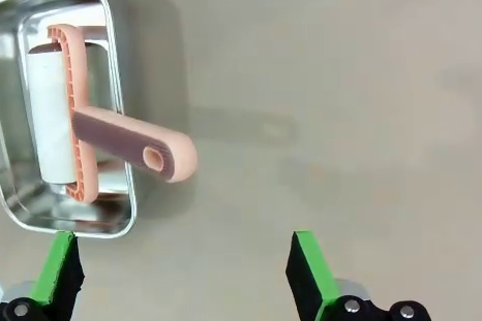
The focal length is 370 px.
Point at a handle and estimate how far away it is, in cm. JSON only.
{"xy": [160, 150], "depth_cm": 17.8}
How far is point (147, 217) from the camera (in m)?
0.321
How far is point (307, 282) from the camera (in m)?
0.112
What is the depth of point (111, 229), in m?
0.270
